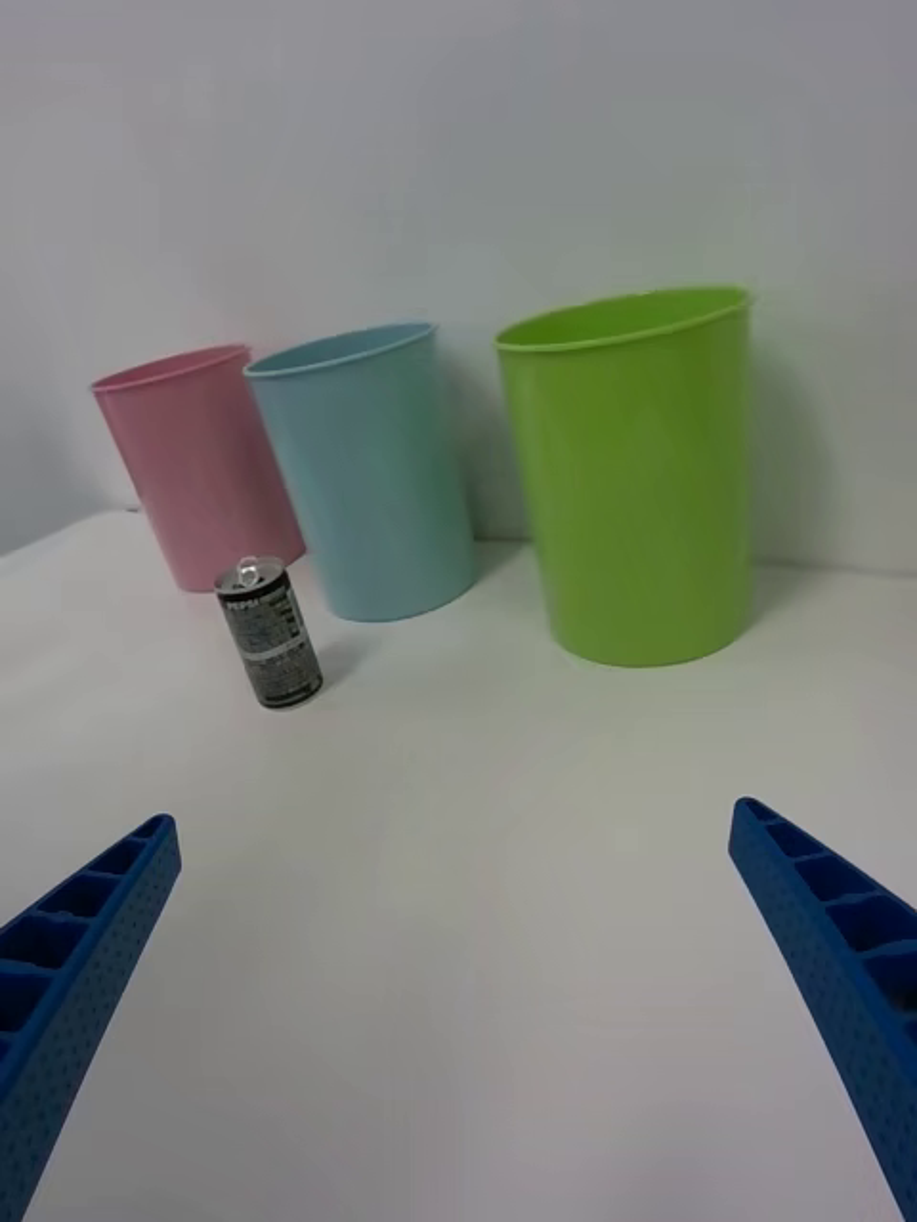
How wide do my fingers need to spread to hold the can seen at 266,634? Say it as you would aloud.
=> Five centimetres.
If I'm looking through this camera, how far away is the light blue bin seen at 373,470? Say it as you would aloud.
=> Fifty-nine centimetres.
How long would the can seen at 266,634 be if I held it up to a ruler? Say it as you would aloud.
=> Eleven centimetres.
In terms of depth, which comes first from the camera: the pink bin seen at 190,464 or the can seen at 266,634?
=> The can.
